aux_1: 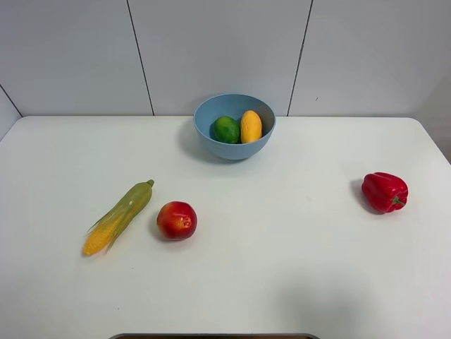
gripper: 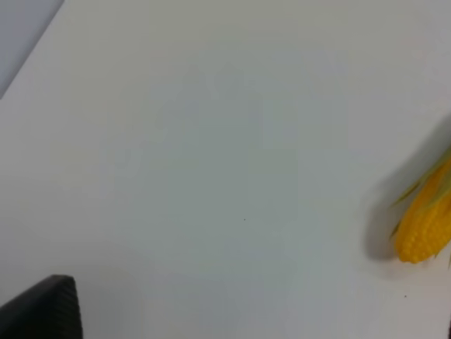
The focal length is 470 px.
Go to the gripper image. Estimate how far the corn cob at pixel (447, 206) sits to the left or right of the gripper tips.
15.3 cm to the right
